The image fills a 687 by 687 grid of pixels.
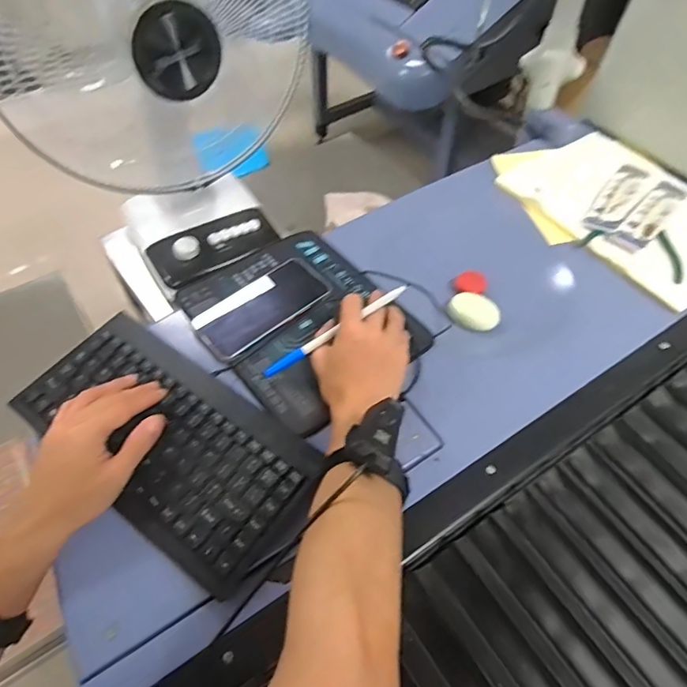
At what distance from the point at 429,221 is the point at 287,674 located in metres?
0.574

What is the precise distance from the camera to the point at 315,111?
2269 mm

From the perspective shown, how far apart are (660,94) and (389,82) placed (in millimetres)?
796

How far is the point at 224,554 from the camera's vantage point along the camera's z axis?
41.8 cm

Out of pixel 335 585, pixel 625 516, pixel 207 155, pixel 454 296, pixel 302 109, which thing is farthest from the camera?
pixel 302 109

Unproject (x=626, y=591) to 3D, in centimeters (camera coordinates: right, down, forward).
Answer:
(24.7, 21.7, 44.0)

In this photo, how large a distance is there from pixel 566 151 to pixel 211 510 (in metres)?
0.745

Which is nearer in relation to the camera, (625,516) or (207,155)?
(625,516)

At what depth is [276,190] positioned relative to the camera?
118.8 centimetres

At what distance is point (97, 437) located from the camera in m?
0.422

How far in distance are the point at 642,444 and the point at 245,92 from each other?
0.748 metres

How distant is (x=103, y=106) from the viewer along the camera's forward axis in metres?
0.738

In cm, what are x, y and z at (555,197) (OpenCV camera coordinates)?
(30.6, -21.1, 72.7)

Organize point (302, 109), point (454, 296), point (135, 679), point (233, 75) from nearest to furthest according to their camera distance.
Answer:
1. point (135, 679)
2. point (454, 296)
3. point (233, 75)
4. point (302, 109)

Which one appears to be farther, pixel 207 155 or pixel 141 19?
pixel 207 155

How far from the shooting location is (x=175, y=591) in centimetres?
41.8

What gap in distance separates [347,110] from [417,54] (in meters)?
1.073

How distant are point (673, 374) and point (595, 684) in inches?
13.10

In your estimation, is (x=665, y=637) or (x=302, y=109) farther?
(x=302, y=109)

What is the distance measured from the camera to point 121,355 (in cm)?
52.9

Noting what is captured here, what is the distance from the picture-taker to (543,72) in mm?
790

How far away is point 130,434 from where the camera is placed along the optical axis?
17.29 inches

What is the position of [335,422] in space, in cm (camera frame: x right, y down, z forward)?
(-0.7, 7.5, 48.0)
